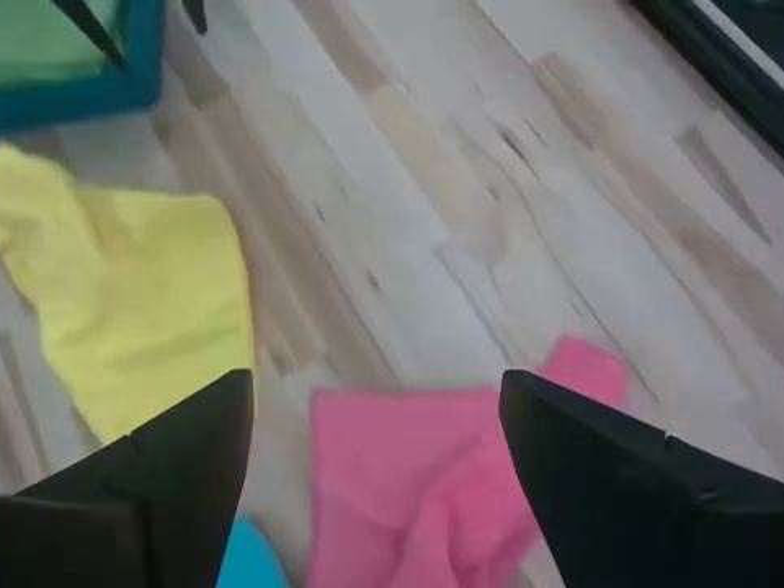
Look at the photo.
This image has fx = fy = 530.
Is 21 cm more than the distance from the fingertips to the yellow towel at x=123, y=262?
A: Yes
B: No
B
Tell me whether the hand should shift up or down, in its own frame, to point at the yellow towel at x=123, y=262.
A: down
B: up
A
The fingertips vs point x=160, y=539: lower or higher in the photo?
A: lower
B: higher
B
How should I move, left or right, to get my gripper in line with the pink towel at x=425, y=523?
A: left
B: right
B
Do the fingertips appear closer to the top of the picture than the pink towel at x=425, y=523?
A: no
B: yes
B
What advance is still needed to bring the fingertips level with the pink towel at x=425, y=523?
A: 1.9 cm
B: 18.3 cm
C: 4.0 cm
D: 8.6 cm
B
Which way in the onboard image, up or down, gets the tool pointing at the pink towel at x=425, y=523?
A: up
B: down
B
